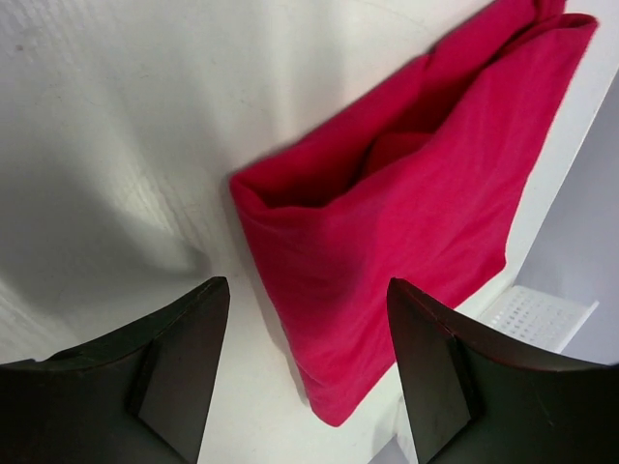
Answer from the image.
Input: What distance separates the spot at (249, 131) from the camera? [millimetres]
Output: 130 mm.
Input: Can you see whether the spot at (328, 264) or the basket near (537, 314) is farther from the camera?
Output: Looks like the basket near (537, 314).
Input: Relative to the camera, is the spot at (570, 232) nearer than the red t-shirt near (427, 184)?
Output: no
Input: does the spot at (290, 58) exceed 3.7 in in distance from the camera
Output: yes
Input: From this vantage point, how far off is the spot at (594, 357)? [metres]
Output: Depth: 0.632 m.
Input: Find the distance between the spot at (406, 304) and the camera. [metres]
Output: Close to 0.116 m.
